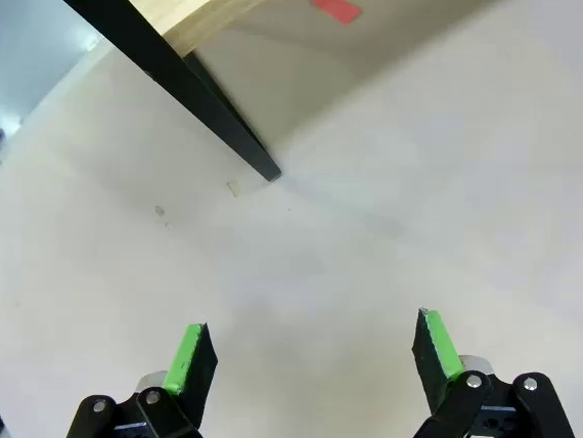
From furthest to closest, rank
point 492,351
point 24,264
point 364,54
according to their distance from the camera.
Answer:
1. point 24,264
2. point 364,54
3. point 492,351

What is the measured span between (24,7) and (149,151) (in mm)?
1594

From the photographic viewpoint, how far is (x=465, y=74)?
0.24m

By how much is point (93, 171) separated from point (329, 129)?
0.20 m

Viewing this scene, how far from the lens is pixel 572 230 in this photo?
0.21m

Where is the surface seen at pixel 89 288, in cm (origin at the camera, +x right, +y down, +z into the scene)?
(-16.5, 5.7, 26.9)

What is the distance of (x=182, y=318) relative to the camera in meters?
0.25

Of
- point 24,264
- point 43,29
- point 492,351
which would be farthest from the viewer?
point 43,29

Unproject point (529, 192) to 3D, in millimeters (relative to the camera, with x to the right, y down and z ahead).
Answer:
(165, -18, 221)

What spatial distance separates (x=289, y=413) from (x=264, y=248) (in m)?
0.12

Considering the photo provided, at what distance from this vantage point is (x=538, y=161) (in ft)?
0.73

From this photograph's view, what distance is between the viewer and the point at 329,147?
249 mm

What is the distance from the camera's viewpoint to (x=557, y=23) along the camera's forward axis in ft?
0.75

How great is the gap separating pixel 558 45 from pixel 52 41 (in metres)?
1.83

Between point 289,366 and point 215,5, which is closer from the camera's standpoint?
point 215,5

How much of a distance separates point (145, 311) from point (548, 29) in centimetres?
39.9

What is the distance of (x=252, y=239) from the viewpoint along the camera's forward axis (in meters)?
0.25

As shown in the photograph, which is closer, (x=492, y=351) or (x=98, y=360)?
(x=492, y=351)

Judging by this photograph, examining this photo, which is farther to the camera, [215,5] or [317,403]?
[317,403]

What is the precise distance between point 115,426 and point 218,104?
117 mm

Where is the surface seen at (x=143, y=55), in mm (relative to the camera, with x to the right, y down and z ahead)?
(-42, -47, 94)

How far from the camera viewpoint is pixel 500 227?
0.22 m

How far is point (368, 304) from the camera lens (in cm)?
23.2
